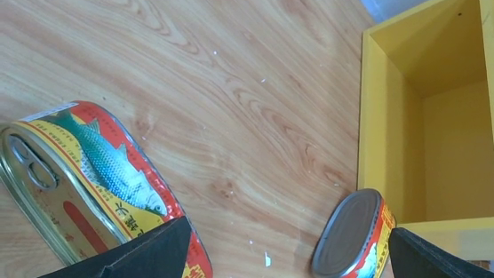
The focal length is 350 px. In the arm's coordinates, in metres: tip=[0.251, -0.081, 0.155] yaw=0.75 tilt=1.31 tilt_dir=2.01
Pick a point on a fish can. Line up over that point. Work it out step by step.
Fish can: at (85, 185)
Where the gripper would land: (130, 251)
Error right in the image ≈ -0.057 m
Error up in the image ≈ 0.022 m
Image right, in the arm's axes = (cos(yaw), sin(yaw)) = (cos(0.75), sin(0.75)) = (0.732, 0.682)
Image up, in the arm's axes = (-sin(yaw), cos(yaw)) = (-0.682, 0.732)
Move = error right × image right + error up × image up = -0.057 × (0.732, 0.682) + 0.022 × (-0.682, 0.732) = (-0.057, -0.023) m
New position = tip + move = (0.251, -0.081) + (-0.057, -0.023) = (0.194, -0.104) m
Length of the move = √((-0.057)² + (-0.023)²) = 0.061 m
Already lined up (within 0.02 m)? 0.061 ≥ 0.02, so no
